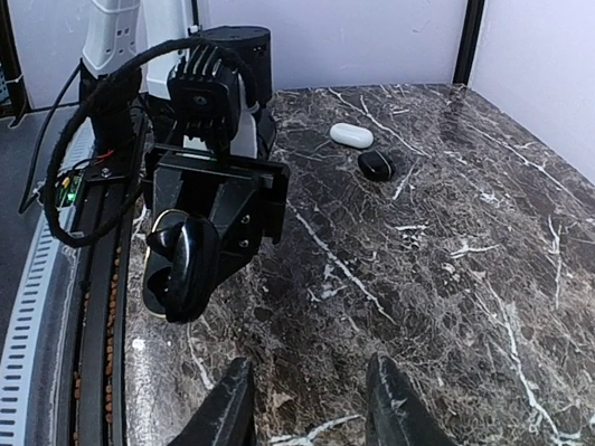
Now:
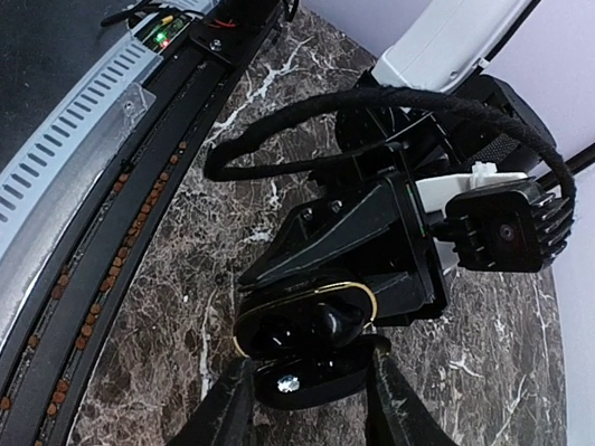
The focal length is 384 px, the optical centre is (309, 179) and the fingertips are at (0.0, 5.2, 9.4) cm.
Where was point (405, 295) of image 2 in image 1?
[233, 196]
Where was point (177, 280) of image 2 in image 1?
[156, 334]
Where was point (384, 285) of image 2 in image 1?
[214, 208]
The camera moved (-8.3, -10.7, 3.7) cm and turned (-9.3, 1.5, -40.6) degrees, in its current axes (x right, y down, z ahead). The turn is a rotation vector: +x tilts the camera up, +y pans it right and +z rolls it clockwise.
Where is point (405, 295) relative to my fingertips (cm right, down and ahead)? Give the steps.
Same point in image 1: (233, 196)
Lens distortion: small
Corrected for the turn = (233, 196) rotated by (9.3, -1.5, 40.6) degrees = (251, 80)
Parallax in y = 80 - 295 = -215 px
Pixels from centre = 80 - 179 = -99 px
Depth = (focal length × move down - pixels from centre × move ahead) / parallax = (384 × (-10.7) - (-99) × 3.7) / (-215) = (-4108.8 - (-366.3)) / (-215) = -3742.5 / (-215) = 17.4 cm
Right of the camera ≈ 4.6 cm
Down from the camera ≈ 5.5 cm
From the fingertips = (right, down, depth) - fingertips = (4.6, 5.5, 17.4) - (0.0, 5.2, 9.4) = (4.6, 0.3, 8.0) cm
Would the fingertips close on that exact spot? no
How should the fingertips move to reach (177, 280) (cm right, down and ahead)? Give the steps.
Same point in image 1: (156, 334)
Lens distortion: large, but it mostly cancels out here
Corrected for the turn = (156, 334) rotated by (9.3, -1.5, 40.6) degrees = (106, 136)
Parallax in y = 136 - 280 = -144 px
Pixels from centre = 136 - 179 = -43 px
Depth = (focal length × move down - pixels from centre × move ahead) / parallax = (384 × (-10.7) - (-43) × 3.7) / (-144) = (-4108.8 - (-159.1)) / (-144) = -3949.7 / (-144) = 27.4 cm
Right of the camera ≈ -10.1 cm
Down from the camera ≈ 7.6 cm
From the fingertips = (right, down, depth) - fingertips = (-10.1, 7.6, 27.4) - (0.0, 5.2, 9.4) = (-10.1, 2.4, 18.0) cm
Would the fingertips close on that exact spot? no
